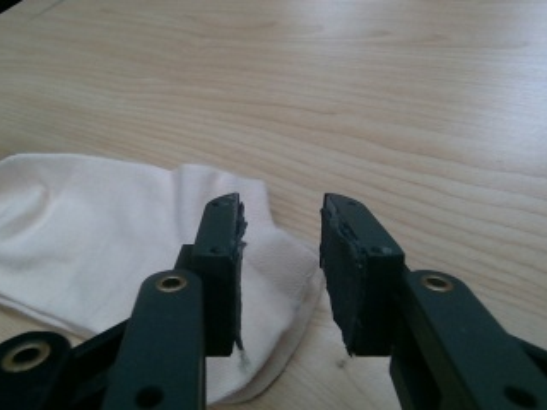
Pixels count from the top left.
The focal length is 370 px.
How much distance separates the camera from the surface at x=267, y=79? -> 25.6cm
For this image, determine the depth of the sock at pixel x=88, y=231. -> 17.3cm
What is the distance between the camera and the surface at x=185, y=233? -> 16.1cm
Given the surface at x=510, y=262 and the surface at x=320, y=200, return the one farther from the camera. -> the surface at x=320, y=200
